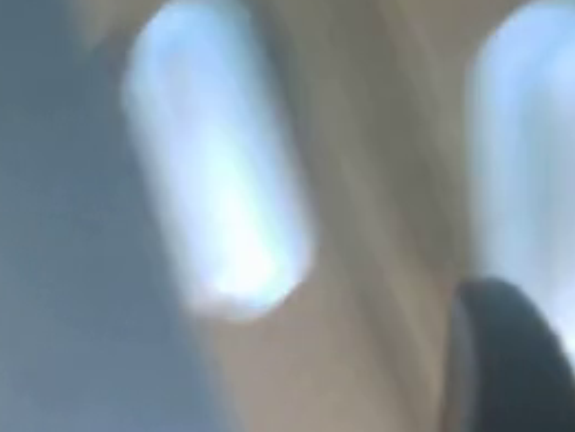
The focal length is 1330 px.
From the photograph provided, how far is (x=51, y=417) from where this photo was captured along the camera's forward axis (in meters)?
0.196

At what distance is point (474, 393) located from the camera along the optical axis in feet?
0.313

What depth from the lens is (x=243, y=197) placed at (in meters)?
0.168

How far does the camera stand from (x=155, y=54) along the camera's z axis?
16.6 centimetres

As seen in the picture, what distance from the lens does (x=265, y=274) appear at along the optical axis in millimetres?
170

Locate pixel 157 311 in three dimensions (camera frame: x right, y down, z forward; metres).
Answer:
(-0.018, 0.013, 0.183)

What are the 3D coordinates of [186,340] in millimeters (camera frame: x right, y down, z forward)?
(-14, 17, 182)

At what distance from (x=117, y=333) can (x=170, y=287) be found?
12 millimetres

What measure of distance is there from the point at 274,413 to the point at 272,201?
2.9cm

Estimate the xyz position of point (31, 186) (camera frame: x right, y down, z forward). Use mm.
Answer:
(-36, -4, 187)

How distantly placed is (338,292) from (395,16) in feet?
0.117

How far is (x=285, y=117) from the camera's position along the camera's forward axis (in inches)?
6.48

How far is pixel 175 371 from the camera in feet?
0.606

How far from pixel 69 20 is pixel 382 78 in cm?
4.6

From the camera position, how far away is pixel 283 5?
161 millimetres

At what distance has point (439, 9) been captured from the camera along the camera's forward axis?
15.2 centimetres

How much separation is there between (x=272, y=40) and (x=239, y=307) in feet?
0.116
